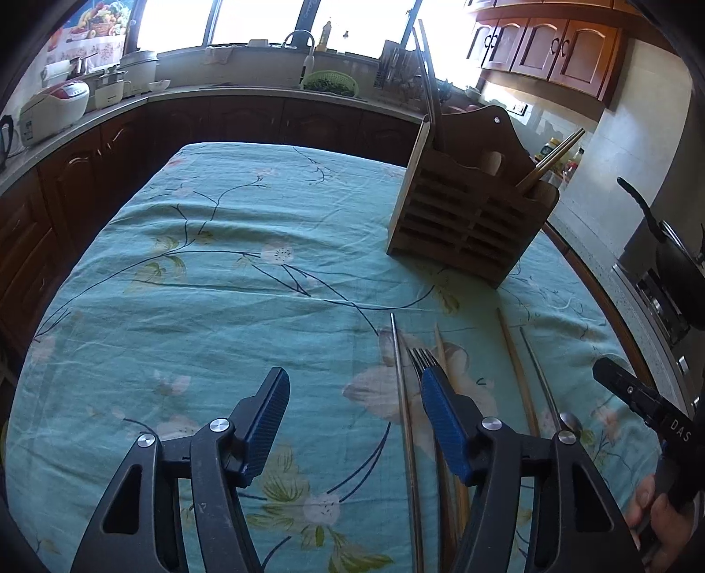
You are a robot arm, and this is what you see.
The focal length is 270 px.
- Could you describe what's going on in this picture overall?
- This is a kitchen with a cloth-covered table in the middle, where several eating utensils lie near a slatted wooden holder. Dark gripper fingers reach in from the bottom, and a hand holds another gripper at the right. Wooden cabinets and a counter under bright windows fill the background.
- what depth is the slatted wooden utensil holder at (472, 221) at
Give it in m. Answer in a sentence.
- The range from the camera to the slatted wooden utensil holder at (472, 221) is 0.258 m.
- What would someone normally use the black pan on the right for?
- Frying or stir-frying food
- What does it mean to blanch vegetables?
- Boil them briefly, then cool in ice water
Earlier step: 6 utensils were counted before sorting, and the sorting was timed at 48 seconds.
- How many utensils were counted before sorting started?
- 6 utensils
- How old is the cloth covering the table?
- I can't tell its age from the photo.
